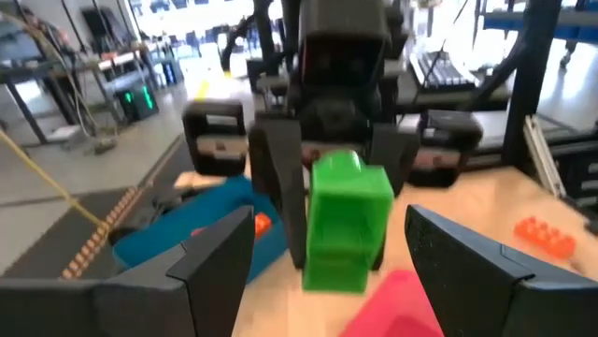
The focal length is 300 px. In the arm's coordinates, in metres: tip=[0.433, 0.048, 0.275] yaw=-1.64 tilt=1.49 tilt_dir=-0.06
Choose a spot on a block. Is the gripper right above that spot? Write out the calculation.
Block: pixel (348, 220)
Going straight down, the gripper lands: below the picture
Offset right in the picture ≈ 0.008 m
Offset up in the picture ≈ 0.016 m
Picture right, in the arm's axes = (cos(yaw), sin(yaw)) = (cos(-1.64), sin(-1.64)) = (-0.069, -0.998)
Picture up, in the arm's axes = (-sin(yaw), cos(yaw)) = (0.998, -0.069)
Move = offset right × picture right + offset up × picture up = 0.008 × (-0.069, -0.998) + 0.016 × (0.998, -0.069) = (0.015, -0.009) m
New position = tip + move = (0.433, 0.048) + (0.015, -0.009) = (0.448, 0.039) m
Length of the move = √(0.015² + (-0.009)²) = 0.017 m
Lined up (within 0.02 m)? 0.017 < 0.02, so yes
